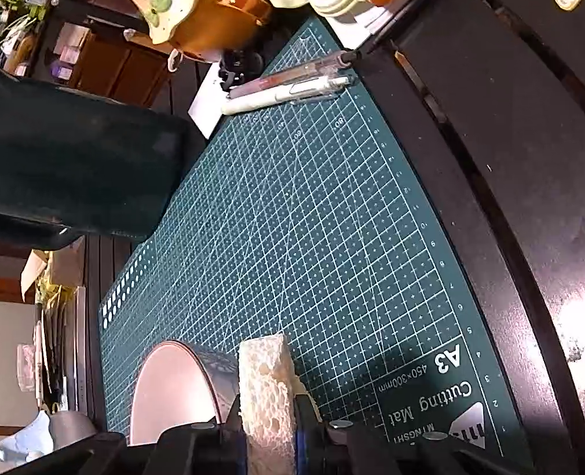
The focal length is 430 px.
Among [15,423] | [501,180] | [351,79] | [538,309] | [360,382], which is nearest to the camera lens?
[538,309]

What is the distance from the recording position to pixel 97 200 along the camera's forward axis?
1.216 feet

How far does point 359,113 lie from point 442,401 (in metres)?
0.15

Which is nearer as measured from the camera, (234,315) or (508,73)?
(508,73)

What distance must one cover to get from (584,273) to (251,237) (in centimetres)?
19.9

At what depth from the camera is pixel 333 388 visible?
0.641 feet

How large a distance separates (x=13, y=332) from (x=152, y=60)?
1.36m

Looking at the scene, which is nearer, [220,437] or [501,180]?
[220,437]

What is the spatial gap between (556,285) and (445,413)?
0.212 ft

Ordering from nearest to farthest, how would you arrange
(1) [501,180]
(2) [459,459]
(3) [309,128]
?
1. (2) [459,459]
2. (1) [501,180]
3. (3) [309,128]

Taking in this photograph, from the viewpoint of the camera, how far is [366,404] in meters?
0.18

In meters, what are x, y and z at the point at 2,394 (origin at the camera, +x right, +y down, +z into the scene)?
(-1.212, 0.606, 1.414)

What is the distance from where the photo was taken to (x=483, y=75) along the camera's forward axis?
6.63 inches

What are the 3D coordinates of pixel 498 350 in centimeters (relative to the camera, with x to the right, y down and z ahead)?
(7.5, 3.8, 14.1)

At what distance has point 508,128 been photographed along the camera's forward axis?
15.5cm

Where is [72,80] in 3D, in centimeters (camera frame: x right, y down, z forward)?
(-95.2, -73.2, 165.3)

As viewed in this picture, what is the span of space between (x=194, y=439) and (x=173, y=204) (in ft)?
1.07

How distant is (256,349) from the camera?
116 mm

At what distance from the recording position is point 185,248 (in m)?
0.35

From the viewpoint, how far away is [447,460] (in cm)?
7.1

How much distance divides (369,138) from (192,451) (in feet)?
0.57

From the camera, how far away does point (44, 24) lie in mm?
1420

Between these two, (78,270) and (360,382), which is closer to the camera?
(360,382)
